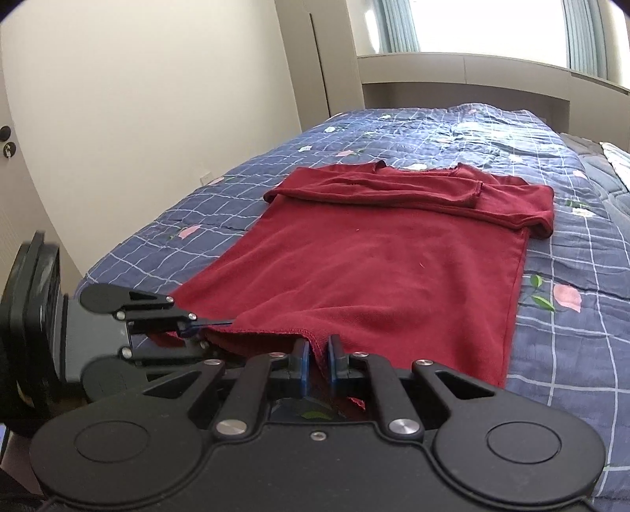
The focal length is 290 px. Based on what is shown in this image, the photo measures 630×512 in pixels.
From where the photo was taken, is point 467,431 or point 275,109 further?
point 275,109

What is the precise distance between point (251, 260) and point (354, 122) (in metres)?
0.90

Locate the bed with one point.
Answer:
(571, 323)

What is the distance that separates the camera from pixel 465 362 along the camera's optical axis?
0.662ft

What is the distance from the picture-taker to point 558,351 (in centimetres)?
18.7

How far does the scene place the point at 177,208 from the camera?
64.6 centimetres

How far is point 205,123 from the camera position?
141.2cm

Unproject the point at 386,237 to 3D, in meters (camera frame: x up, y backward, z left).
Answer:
(0.044, -0.368, -0.086)

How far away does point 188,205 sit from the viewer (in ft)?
2.06

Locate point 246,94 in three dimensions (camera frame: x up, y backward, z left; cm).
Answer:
(112.2, -158.9, 45.9)

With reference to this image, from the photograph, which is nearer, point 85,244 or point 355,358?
point 355,358

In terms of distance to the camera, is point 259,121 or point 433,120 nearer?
point 433,120

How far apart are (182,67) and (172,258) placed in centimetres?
136.2

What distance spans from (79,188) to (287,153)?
943 mm

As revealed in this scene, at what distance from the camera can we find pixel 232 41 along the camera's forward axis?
134.0 centimetres

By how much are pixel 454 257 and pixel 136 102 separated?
1.47m

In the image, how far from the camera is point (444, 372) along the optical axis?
0.08 meters

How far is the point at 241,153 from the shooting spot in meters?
1.69
